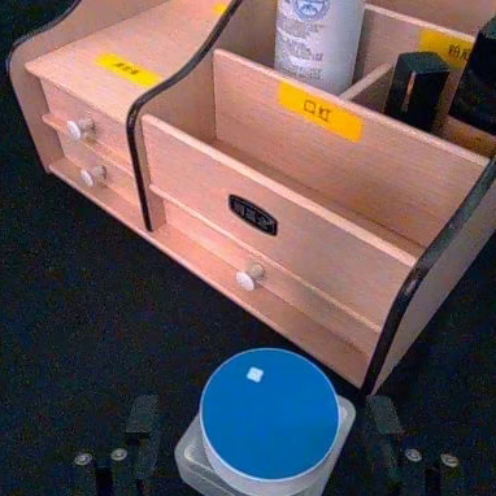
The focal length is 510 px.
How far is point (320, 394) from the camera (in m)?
0.192
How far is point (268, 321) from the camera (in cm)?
28.1
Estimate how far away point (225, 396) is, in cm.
19.3
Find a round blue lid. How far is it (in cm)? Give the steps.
Position in the image: (269, 404)
Edge pixels: (200, 414), (338, 414)
Apparent span = 338 − 200 = 138 px
Physical span ≈ 5.1 cm
Depth = focal length × physical span / apparent span = 510 × 5.1 / 138 = 18.8 cm
